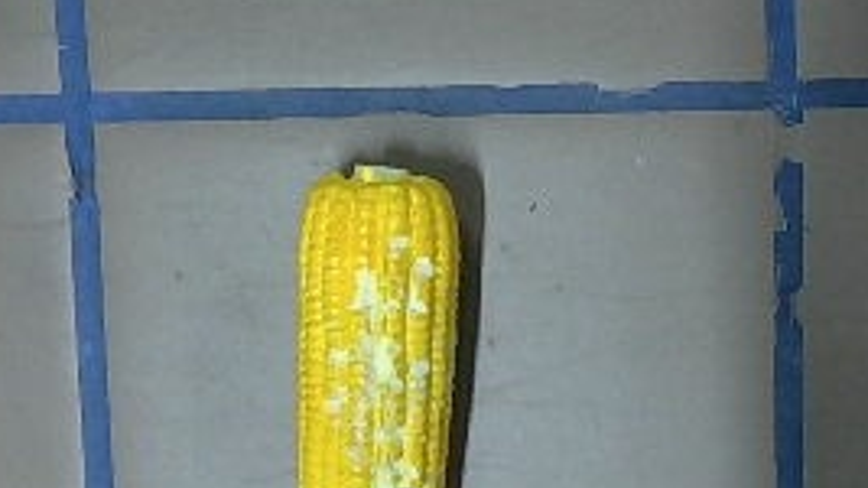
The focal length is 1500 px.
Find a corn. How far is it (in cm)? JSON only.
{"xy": [381, 222], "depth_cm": 47.3}
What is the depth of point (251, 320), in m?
0.519
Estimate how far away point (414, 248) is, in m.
0.475
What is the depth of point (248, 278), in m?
0.518
